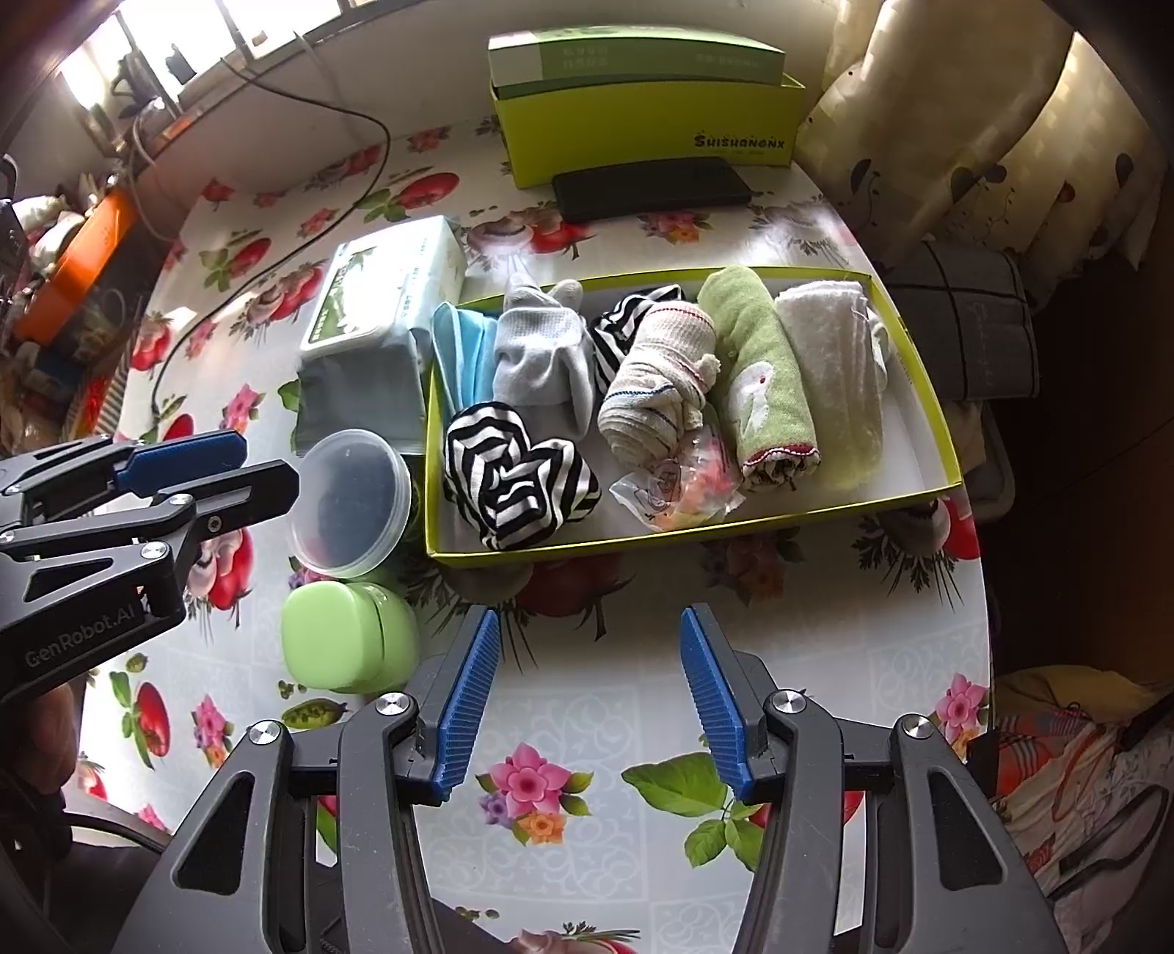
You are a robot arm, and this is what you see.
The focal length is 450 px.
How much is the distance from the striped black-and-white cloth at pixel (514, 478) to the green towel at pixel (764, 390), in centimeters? ~11.9 centimeters
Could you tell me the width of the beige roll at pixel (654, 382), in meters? ~0.043 meters
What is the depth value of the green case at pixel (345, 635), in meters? ~0.166 meters
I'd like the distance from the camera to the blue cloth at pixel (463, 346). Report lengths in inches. ~9.2 inches
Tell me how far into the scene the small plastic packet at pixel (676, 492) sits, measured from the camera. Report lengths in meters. ~0.198 meters
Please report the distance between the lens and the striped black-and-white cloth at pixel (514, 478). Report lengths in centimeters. ~19.8 centimeters
